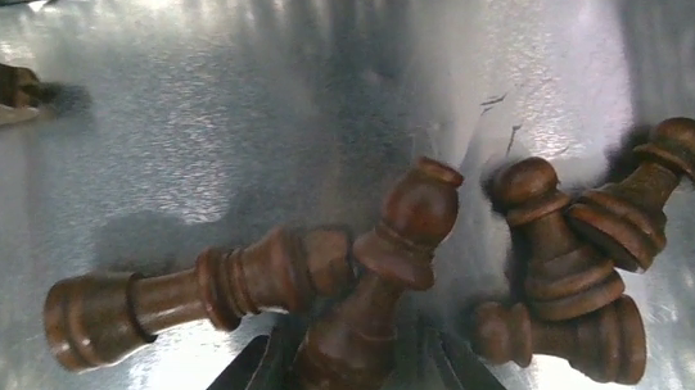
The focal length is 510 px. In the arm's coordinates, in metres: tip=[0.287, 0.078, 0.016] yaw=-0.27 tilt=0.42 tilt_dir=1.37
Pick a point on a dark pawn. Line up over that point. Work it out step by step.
Dark pawn: pixel (619, 217)
Going straight down, the gripper lands at: (353, 362)
Error right in the image ≈ 0.044 m
Error up in the image ≈ 0.029 m
Image right, in the arm's axes = (cos(yaw), sin(yaw)) = (cos(-0.27), sin(-0.27)) = (0.964, -0.267)
Image up, in the arm's axes = (-sin(yaw), cos(yaw)) = (0.267, 0.964)
Move = error right * image right + error up * image up = 0.044 * (0.964, -0.267) + 0.029 * (0.267, 0.964) = (0.050, 0.016) m
Goal = tip + move = (0.287, 0.078) + (0.050, 0.016) = (0.337, 0.094) m
Distance to move = sqrt(0.050^2 + 0.016^2) = 0.052 m
Already lined up (within 0.02 m)? 0.052 >= 0.02, so no
